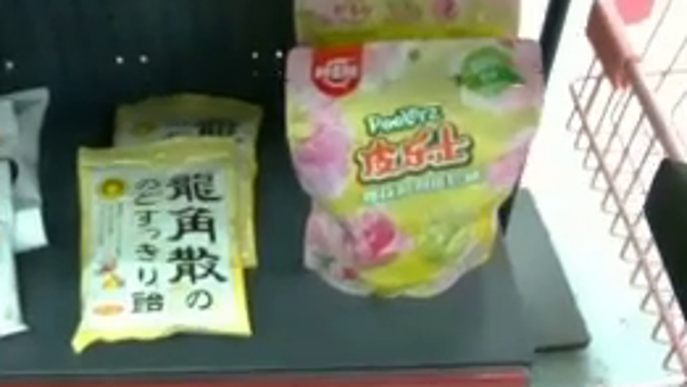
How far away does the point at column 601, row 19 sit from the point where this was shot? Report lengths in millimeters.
Roughly 597 millimeters.

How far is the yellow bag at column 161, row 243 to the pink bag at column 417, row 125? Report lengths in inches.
Estimated: 8.6 inches.

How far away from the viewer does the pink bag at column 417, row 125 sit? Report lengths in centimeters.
It's roughly 59.6 centimeters from the lens.

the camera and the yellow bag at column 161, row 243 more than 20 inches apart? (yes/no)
Yes

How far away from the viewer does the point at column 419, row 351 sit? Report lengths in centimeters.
Approximately 65.2 centimeters.

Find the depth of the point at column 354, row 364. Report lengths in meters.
Maybe 0.641 meters.

